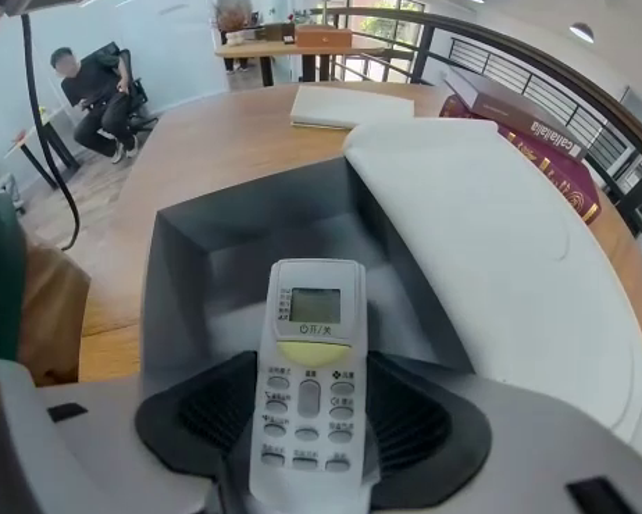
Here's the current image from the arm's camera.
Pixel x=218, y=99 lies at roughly thirteen inches from the camera.
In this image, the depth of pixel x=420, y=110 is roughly twelve inches.
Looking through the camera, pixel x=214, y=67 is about sixty-seven inches away.
